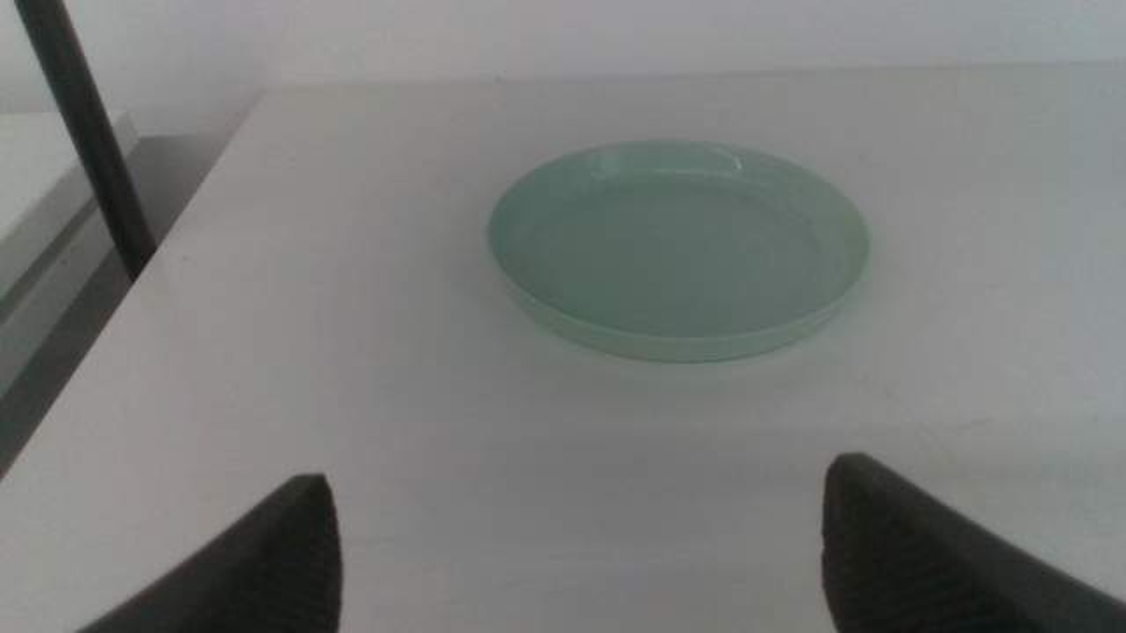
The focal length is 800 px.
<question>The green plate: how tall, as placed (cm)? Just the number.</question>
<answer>1.8</answer>
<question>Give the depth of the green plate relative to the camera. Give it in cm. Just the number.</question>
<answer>41.3</answer>
